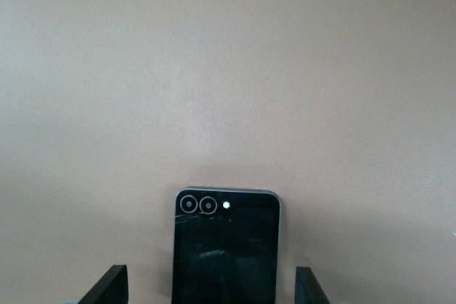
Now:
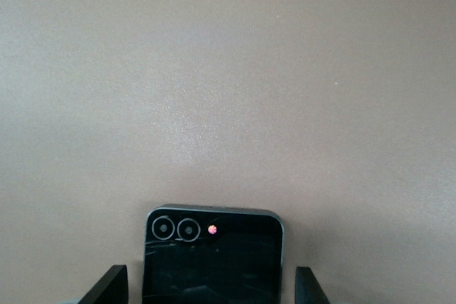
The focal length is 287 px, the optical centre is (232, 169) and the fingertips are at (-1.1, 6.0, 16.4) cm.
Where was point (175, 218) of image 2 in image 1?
[197, 196]
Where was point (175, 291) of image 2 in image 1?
[198, 253]
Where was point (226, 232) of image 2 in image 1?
[237, 207]
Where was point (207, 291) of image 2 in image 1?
[222, 253]
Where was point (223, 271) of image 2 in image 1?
[235, 238]
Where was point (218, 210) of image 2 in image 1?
[230, 190]
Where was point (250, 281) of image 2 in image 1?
[255, 244]
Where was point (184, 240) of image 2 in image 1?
[205, 213]
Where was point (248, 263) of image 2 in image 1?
[254, 232]
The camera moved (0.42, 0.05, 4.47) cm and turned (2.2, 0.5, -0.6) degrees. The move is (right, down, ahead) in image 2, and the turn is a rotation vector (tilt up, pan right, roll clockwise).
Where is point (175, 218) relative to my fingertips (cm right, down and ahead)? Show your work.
Match in image 1: (197, 196)
Lens distortion: small
Without the rotation = (197, 196) rotated by (-2.2, -0.5, 0.6) degrees = (194, 207)
Shift in x = 194 - 175 = 19 px
Pixels from centre = 194 - 232 = -38 px
Depth = (focal length * move right - pixels from centre * move ahead) / shift = (287 * 0.42 - (-38) * 4.47) / 19 = (120.54 - (-169.86)) / 19 = 290.4 / 19 = 15.3 cm
Right of the camera = (x - centre x) * depth / focal length = (175 - 232) * 15.3 / 287 = -3.0 cm
Down from the camera = (y - centre y) * depth / focal length = (218 - 169) * 15.3 / 287 = 2.6 cm
From the fingertips = (right, down, depth) - fingertips = (-3.0, 2.6, 15.3) - (-1.1, 6.0, 16.4) = (-1.9, -3.4, -1.1) cm
If I closed now, would that point be between the fingertips? no
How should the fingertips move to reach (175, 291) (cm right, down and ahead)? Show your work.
Match in image 1: (198, 253)
Lens distortion: small
Without the rotation = (198, 253) rotated by (-2.2, -0.5, 0.6) degrees = (194, 265)
Shift in y = 265 - 291 = -26 px
Pixels from centre = 265 - 169 = 96 px
Depth = (focal length * move down - pixels from centre * move ahead) / shift = (287 * 0.05 - 96 * 4.47) / (-26) = (14.35 - 429.12) / (-26) = -414.77 / (-26) = 16.0 cm
Right of the camera = (x - centre x) * depth / focal length = (175 - 232) * 16.0 / 287 = -3.2 cm
Down from the camera = (y - centre y) * depth / focal length = (291 - 169) * 16.0 / 287 = 6.8 cm
From the fingertips = (right, down, depth) - fingertips = (-3.2, 6.8, 16.0) - (-1.1, 6.0, 16.4) = (-2.1, 0.8, -0.4) cm
If I closed now, would that point be between the fingertips? maybe
